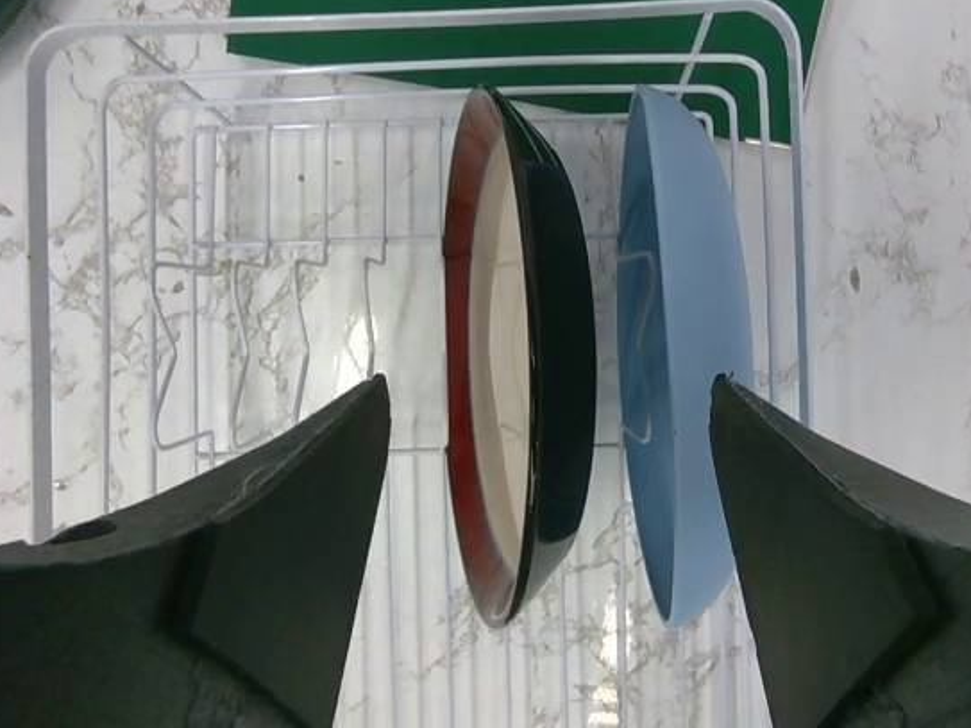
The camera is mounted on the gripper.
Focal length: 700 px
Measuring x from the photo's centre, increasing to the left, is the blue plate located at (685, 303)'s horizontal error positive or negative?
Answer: Negative
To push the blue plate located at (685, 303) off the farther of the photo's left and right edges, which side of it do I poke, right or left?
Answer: Right
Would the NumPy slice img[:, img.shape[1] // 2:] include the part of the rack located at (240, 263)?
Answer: No
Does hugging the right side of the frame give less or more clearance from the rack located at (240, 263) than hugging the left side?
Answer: More
